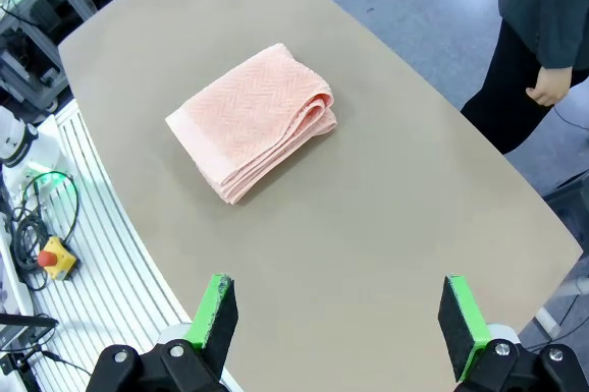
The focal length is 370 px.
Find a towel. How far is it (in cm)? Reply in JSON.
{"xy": [252, 117], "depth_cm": 59.7}
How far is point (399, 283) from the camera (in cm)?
55.7
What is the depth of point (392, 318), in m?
0.54
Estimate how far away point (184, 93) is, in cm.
69.3
